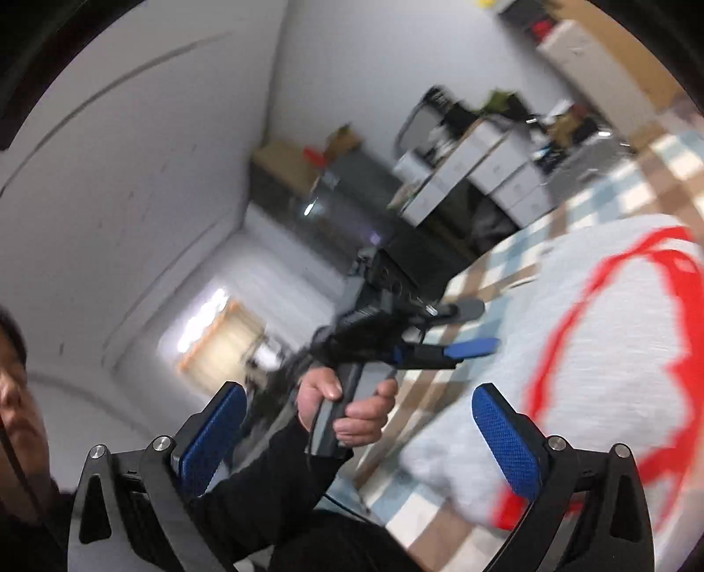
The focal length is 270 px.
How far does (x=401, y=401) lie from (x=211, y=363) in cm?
405.1

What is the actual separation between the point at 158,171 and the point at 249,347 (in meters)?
3.014

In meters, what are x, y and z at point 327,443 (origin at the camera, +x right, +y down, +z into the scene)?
(-0.030, 0.134, 0.231)

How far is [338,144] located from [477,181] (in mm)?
1246

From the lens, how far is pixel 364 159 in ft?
6.602

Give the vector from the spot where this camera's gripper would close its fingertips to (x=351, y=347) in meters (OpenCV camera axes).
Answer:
(-0.008, 0.005, 0.115)

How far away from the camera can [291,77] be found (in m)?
1.716

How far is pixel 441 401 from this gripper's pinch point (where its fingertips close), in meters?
0.300

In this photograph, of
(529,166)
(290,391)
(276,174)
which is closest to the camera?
(529,166)

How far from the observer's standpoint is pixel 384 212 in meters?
1.885

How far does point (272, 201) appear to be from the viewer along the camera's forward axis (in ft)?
8.617

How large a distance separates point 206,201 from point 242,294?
50.54 inches

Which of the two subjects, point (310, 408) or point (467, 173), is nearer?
point (310, 408)

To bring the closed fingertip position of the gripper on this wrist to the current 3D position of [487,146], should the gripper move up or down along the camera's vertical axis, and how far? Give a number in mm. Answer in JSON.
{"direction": "up", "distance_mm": 845}

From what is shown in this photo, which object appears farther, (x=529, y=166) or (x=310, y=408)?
(x=529, y=166)

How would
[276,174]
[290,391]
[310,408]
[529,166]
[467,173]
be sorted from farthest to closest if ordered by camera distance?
[276,174] > [290,391] > [467,173] > [529,166] > [310,408]

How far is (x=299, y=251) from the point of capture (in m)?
3.037

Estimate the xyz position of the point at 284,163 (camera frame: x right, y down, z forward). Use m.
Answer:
(-0.733, -1.362, 2.323)

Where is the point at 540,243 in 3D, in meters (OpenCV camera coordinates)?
(0.350, -0.114, 0.429)

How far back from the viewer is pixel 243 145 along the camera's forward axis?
7.214ft

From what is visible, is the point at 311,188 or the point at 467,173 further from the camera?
the point at 311,188

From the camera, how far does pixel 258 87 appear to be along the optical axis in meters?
1.709

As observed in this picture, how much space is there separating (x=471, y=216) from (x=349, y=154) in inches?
43.04

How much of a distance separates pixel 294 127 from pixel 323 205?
3.159 ft

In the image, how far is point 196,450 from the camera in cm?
6.4

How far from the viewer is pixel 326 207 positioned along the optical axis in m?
2.152

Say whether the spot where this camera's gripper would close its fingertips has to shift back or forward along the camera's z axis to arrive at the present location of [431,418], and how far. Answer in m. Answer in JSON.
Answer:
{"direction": "forward", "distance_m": 0.239}
